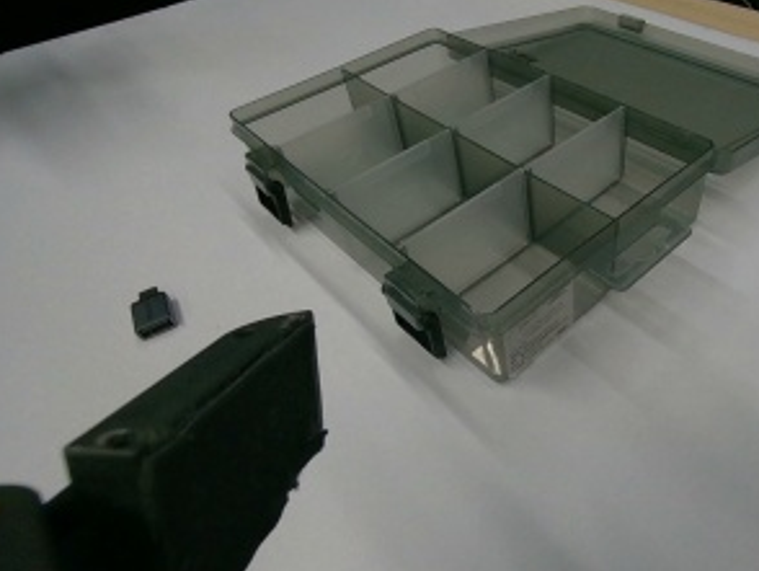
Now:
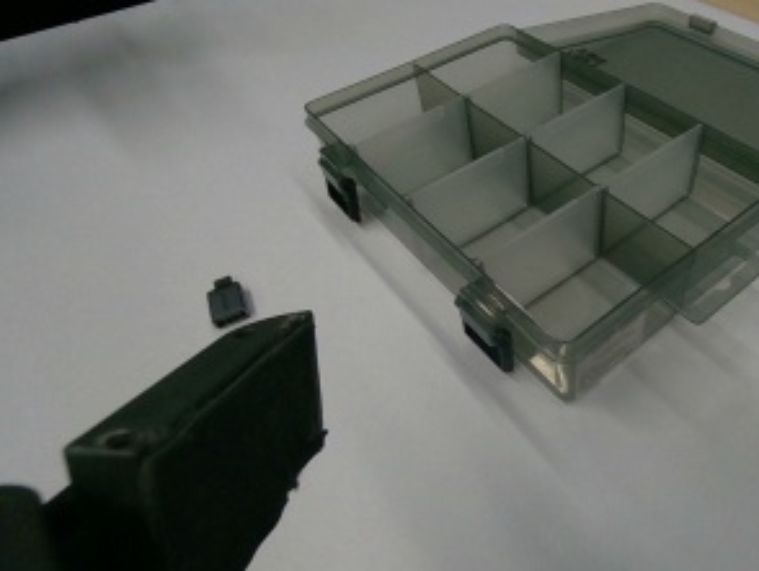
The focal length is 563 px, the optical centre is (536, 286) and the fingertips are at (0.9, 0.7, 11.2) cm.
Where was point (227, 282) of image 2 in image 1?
[152, 293]
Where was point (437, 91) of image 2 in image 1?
[364, 93]
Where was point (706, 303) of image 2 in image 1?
[631, 272]
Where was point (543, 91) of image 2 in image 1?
[471, 88]
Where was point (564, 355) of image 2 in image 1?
[487, 328]
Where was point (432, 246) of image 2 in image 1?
[357, 238]
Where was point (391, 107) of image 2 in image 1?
[320, 111]
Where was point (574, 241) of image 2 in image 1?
[503, 226]
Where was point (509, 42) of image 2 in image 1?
[438, 45]
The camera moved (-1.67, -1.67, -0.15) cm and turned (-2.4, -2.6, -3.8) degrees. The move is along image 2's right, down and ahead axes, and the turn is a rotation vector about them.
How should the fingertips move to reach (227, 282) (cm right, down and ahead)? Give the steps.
Match in image 1: (152, 293)
Lens distortion: small
With the camera's turn undone = (152, 293) rotated by (2.4, 2.6, 3.8) degrees = (189, 246)
Shift in x = 189 - 227 = -38 px
Pixels from centre = 189 - 536 = -347 px
Depth = (focal length · move right - pixels from centre · move ahead) / shift = (563 · (-1.67) - (-347) · (-0.15)) / (-38) = (-940.21 - 52.05) / (-38) = -992.26 / (-38) = 26.1 cm
Right of the camera = (x - centre x) · depth / focal length = (227 - 536) · 26.1 / 563 = -14.3 cm
Down from the camera = (y - centre y) · depth / focal length = (282 - 286) · 26.1 / 563 = -0.2 cm
Offset = (right, down, depth) - fingertips = (-14.3, -0.2, 26.1) - (0.9, 0.7, 11.2) = (-15.2, -0.9, 14.9) cm
Would closing now pinch that exact spot? no
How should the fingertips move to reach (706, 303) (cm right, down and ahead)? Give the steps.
Match in image 1: (631, 272)
Lens distortion: small
With the camera's turn undone = (631, 272) rotated by (2.4, 2.6, 3.8) degrees = (659, 255)
Shift in y = 255 - 303 = -48 px
Pixels from centre = 255 - 286 = -31 px
Depth = (focal length · move down - pixels from centre · move ahead) / shift = (563 · (-1.67) - (-31) · (-0.15)) / (-48) = (-940.21 - 4.65) / (-48) = -944.86 / (-48) = 19.7 cm
Right of the camera = (x - centre x) · depth / focal length = (706 - 536) · 19.7 / 563 = 5.9 cm
Down from the camera = (y - centre y) · depth / focal length = (303 - 286) · 19.7 / 563 = 0.6 cm
Offset = (right, down, depth) - fingertips = (5.9, 0.6, 19.7) - (0.9, 0.7, 11.2) = (5.0, -0.1, 8.5) cm
Would closing now pinch that exact spot? no
